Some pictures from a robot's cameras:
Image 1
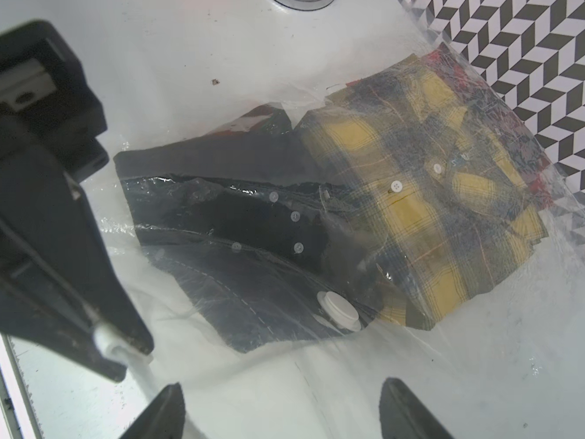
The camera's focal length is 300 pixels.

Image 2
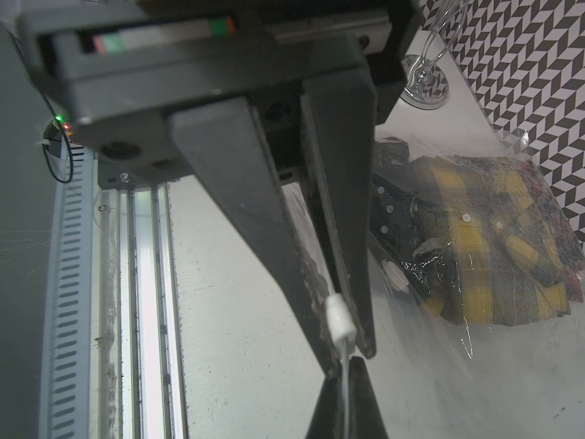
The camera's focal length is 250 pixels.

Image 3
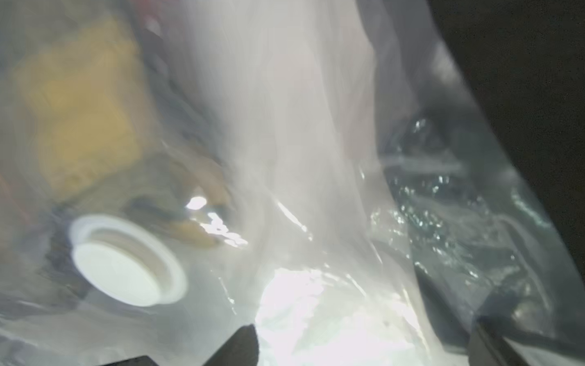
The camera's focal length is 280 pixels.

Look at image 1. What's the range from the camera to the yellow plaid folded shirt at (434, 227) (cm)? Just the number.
36.8
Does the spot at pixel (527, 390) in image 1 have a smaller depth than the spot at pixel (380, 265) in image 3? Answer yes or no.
no
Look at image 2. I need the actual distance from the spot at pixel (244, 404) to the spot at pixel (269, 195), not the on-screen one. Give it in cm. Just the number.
32.9
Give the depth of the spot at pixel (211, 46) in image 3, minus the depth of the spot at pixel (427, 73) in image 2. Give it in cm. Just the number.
-47.5
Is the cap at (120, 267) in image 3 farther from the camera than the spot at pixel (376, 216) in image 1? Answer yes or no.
no
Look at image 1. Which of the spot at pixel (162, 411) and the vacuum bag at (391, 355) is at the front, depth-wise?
spot at pixel (162, 411)
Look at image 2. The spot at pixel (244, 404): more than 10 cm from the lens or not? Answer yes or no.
yes
